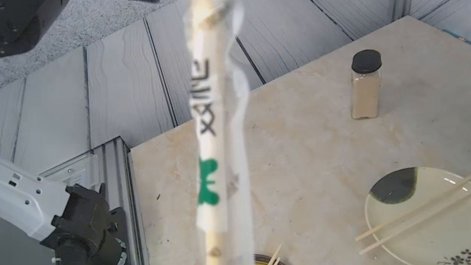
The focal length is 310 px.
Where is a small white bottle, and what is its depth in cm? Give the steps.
Location: (368, 59)
Edge pixels: (366, 50), (366, 117)
Span in pixels = 117 - 50 = 67 px
True span ~ 10.7 cm
Distance from the camera = focal length * true span / span in pixels = 310 * 10.7 / 67 = 49.5 cm
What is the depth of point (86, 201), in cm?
42.5
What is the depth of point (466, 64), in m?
0.552
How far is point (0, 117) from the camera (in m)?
0.621
